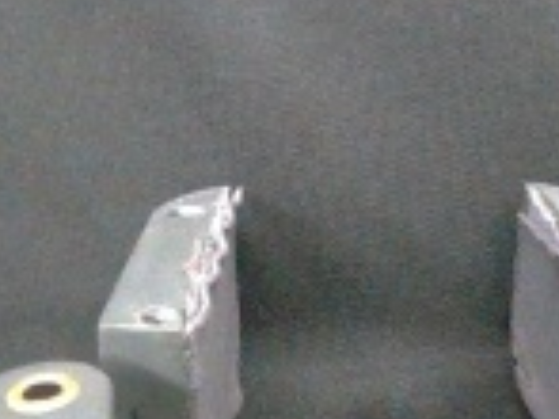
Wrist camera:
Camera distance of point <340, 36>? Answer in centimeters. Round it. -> about 12 centimeters
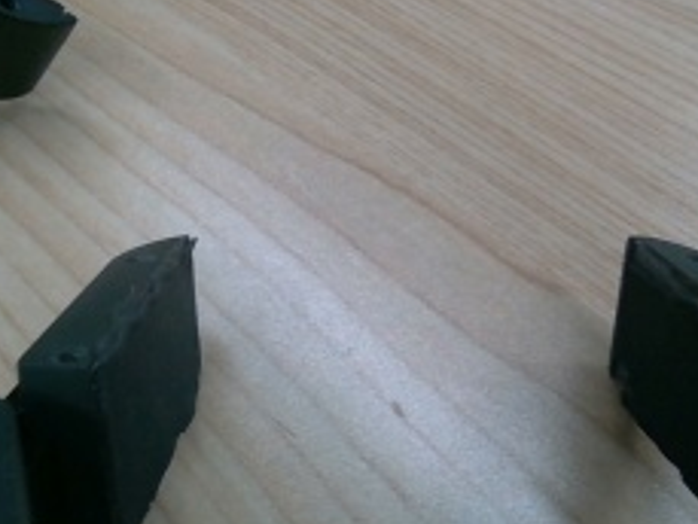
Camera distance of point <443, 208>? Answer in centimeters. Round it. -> about 12 centimeters
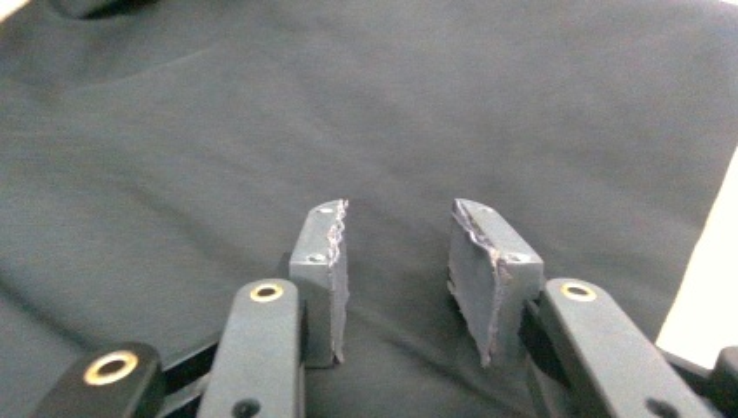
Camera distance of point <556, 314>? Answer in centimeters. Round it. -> about 6 centimeters
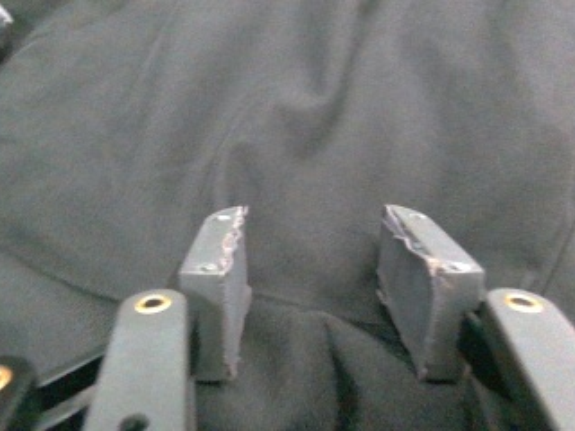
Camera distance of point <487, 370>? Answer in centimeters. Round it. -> about 7 centimeters
